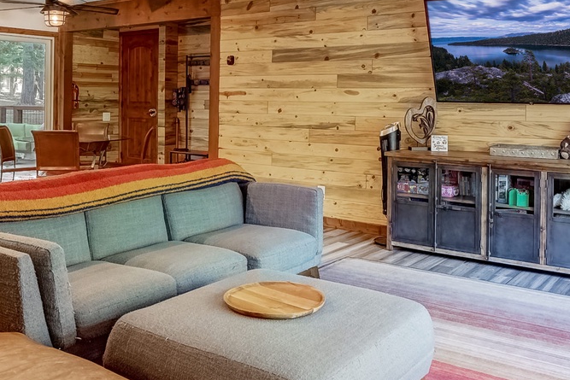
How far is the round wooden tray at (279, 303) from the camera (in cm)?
240.2
